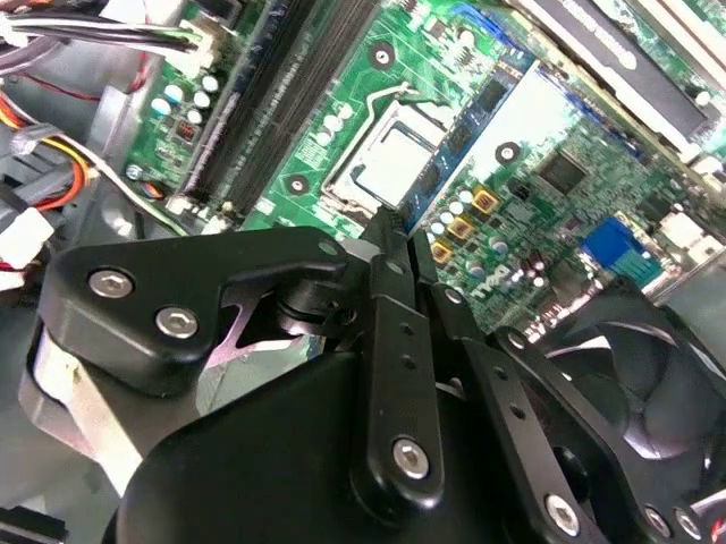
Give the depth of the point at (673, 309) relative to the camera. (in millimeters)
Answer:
191 millimeters.
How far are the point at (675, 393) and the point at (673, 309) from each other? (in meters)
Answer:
0.050 meters.
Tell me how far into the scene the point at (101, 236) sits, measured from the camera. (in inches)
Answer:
10.6 inches.
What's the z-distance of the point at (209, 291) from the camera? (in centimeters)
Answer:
8.3 centimeters.
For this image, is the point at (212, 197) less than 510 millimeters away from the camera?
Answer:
Yes.
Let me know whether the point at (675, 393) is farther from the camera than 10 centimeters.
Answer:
Yes.
